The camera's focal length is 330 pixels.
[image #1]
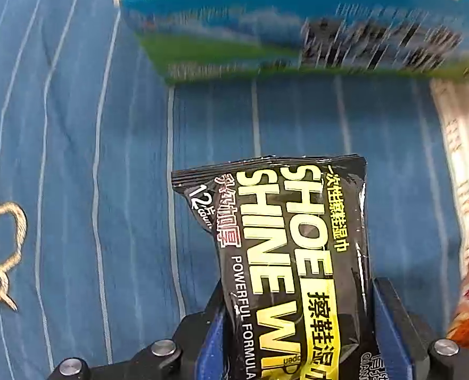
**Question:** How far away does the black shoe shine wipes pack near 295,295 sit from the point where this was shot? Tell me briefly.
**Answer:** 0.097 meters from the camera.

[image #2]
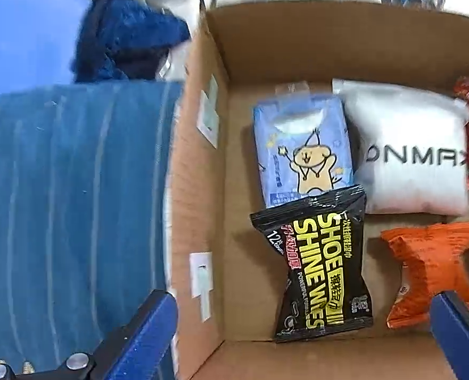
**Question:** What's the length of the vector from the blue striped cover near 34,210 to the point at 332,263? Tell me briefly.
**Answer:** 0.314 meters

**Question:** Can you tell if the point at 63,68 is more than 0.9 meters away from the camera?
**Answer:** no

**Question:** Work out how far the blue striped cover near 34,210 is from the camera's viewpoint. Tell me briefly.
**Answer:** Around 0.318 meters.

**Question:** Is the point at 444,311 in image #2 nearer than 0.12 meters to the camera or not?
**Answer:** yes

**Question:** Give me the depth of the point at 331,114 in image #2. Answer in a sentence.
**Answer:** The camera is 0.247 meters from the point at 331,114 in image #2.

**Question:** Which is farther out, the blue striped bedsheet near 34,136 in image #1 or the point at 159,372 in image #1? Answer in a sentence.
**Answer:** It's the blue striped bedsheet near 34,136 in image #1.

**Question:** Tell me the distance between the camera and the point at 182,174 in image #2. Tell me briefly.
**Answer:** 0.201 meters from the camera.

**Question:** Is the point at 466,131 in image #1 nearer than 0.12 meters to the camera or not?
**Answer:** no

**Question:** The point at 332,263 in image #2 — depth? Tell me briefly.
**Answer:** Roughly 0.227 meters.

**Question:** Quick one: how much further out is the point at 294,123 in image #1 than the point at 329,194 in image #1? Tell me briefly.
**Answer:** Looks like 0.154 meters.

